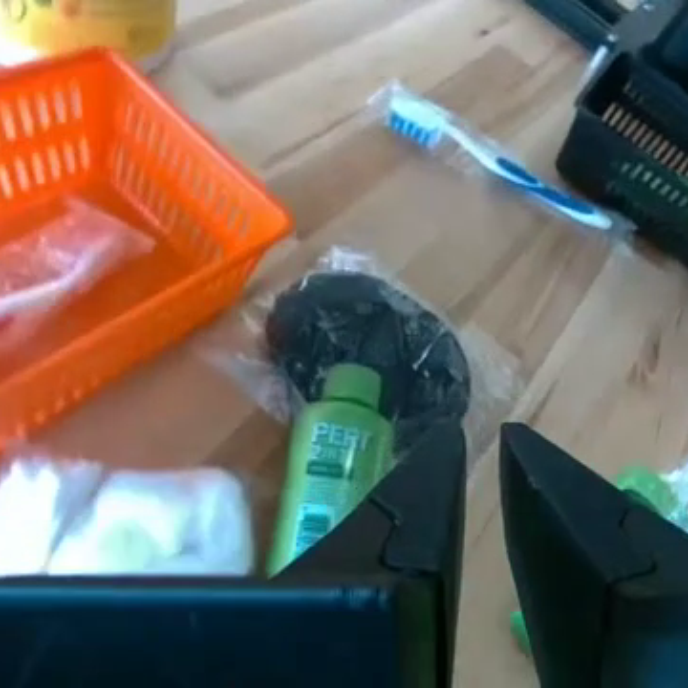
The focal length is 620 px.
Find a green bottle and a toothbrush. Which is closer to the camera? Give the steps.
Green bottle: pixel (339, 455), depth ≈ 22.5 cm
Toothbrush: pixel (421, 121), depth ≈ 37.2 cm
Depths: 22.5 < 37.2
Closer: green bottle
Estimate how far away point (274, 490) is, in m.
0.237
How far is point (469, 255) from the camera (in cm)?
34.6
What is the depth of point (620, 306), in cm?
37.2
